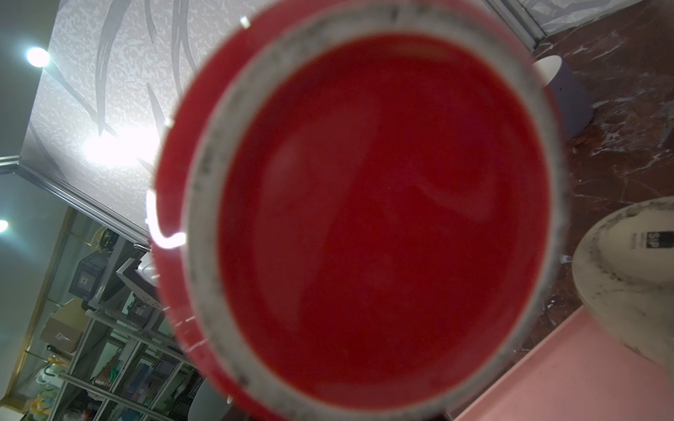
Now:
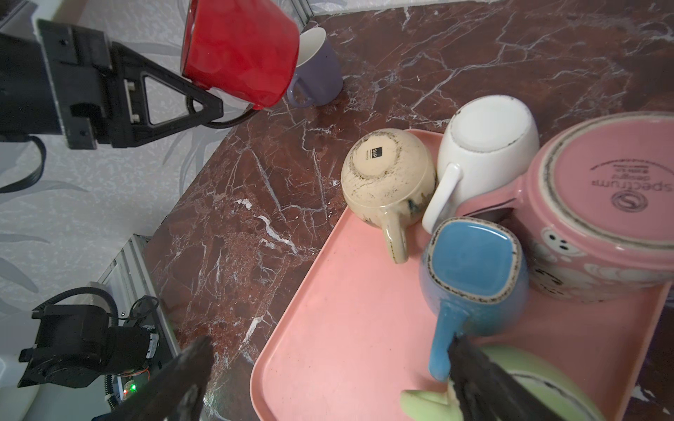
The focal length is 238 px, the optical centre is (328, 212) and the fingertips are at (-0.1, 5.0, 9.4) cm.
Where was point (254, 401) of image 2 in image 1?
out of view
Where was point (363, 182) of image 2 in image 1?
[619, 286]
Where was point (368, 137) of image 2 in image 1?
[638, 209]
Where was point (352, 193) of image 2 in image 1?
[595, 296]
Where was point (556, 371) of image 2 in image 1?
out of view
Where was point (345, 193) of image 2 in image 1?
[578, 289]
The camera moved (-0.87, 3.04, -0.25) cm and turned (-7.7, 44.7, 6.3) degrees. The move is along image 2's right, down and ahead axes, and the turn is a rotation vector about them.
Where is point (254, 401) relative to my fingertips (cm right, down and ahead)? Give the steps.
In image 1: out of view, so can't triangulate
Estimated depth: about 27.8 cm
Right of the camera: about -8.6 cm
Down from the camera: about 20.8 cm
From the fingertips = (right, down, depth) - fingertips = (-8.6, 20.8, 27.8) - (-0.1, 5.0, 9.4) = (-8.5, 15.8, 18.4) cm
Between the fingers? no
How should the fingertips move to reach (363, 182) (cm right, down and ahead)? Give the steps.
In image 1: (619, 286)
Lens distortion: small, but non-square pixels can throw off triangulation
Estimated depth: about 23.3 cm
Right of the camera: about 3.4 cm
Down from the camera: about -2.7 cm
From the fingertips = (right, down, depth) - fingertips = (3.4, -2.7, 23.3) - (-0.1, 5.0, 9.4) = (3.5, -7.7, 13.9) cm
Between the fingers? no
